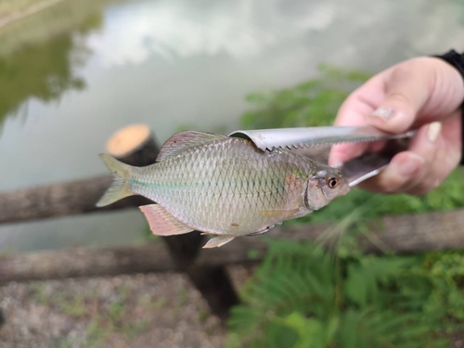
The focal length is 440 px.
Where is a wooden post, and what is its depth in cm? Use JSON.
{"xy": [177, 245], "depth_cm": 103.8}
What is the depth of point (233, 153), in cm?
41.4
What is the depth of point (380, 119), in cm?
63.9
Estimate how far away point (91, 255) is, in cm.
113.0
